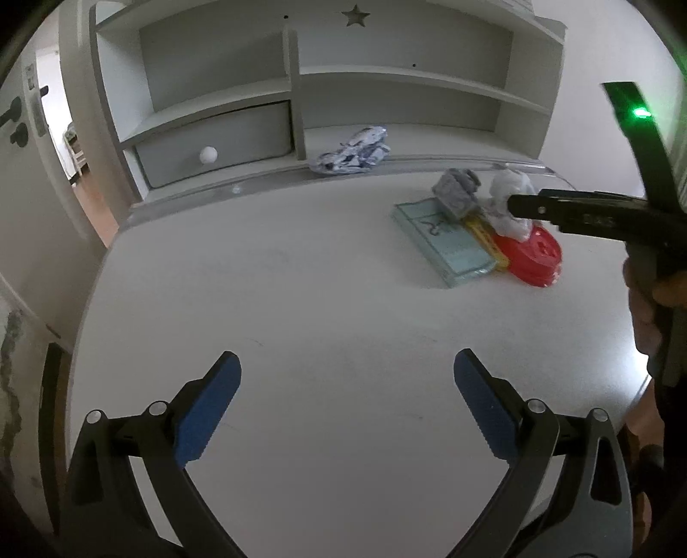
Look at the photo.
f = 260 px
**What margin of depth does the drawer located at <215, 144> have over the white wad located at <509, 223> in cm?**
Roughly 8.9 cm

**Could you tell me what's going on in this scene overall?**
A robot gripper is facing a pale desk with a shelf unit along its back edge. A few items, including crumpled wads and a flat teal packet, are gathered toward the right of the desk. On the right, a hand holds a dark device with a glowing light.

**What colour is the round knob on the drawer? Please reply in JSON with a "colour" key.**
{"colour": "white"}

**For this image, determine the depth of pixel <564, 277>. Use cm.**
Roughly 20.3 cm

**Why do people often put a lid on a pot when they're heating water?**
A lid traps heat and steam, so the water boils faster.

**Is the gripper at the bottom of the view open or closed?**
The gripper is open.

